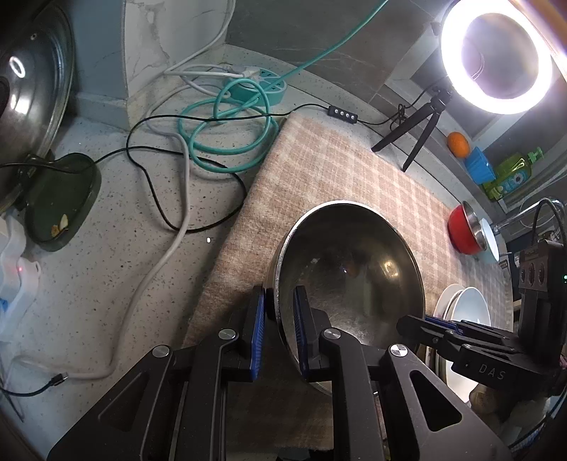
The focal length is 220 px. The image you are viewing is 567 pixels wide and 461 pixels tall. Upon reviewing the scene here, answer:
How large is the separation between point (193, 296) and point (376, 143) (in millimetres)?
452

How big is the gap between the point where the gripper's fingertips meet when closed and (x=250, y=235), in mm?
84

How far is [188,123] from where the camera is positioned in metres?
0.268

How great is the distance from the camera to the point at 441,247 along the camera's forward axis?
308 millimetres

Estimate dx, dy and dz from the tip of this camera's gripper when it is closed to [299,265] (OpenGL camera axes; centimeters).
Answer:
(1.5, 1.2, -3.6)

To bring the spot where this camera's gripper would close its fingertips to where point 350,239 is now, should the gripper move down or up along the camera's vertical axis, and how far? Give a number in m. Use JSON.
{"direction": "up", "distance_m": 0.032}

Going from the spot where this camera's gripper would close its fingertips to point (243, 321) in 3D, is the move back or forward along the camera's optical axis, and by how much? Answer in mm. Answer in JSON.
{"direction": "back", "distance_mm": 40}

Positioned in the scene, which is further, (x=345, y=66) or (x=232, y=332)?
(x=345, y=66)

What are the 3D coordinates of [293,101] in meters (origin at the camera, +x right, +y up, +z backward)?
(0.028, 0.265, -0.374)

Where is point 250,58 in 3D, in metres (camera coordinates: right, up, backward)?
(-0.065, 0.387, -0.358)

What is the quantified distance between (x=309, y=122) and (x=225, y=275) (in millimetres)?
260

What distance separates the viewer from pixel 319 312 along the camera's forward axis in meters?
0.096

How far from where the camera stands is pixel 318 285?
0.172 metres

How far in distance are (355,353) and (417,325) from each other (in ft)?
0.375

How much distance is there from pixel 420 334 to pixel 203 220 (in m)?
0.233

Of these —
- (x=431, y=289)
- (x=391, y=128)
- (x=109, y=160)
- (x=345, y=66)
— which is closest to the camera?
(x=109, y=160)

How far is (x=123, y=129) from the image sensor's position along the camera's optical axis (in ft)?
0.750

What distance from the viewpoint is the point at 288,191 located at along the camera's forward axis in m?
0.235

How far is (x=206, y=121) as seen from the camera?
25.5cm

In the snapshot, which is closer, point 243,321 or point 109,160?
point 243,321

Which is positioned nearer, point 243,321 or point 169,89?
point 243,321

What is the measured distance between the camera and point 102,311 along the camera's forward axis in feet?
0.501

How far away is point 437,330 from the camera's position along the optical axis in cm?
12.4

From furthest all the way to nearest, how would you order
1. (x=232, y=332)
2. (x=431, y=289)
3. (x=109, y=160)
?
(x=431, y=289) > (x=109, y=160) > (x=232, y=332)

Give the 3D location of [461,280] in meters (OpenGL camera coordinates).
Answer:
(0.347, -0.086, -0.301)

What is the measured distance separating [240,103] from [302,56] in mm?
194

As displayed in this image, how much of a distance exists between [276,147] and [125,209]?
0.190 m
